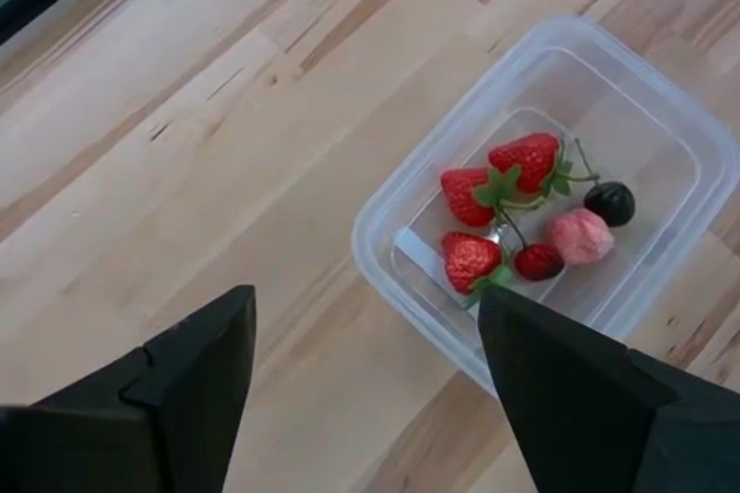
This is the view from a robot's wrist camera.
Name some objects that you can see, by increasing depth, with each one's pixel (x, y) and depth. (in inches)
- red strawberry: [470, 260]; 9.6 in
- red strawberry: [537, 154]; 10.0 in
- pink round fruit: [580, 235]; 10.1 in
- red strawberry: [541, 261]; 10.1 in
- red strawberry: [458, 184]; 10.2 in
- dark cherry: [612, 201]; 10.2 in
- clear plastic container: [570, 77]; 11.1 in

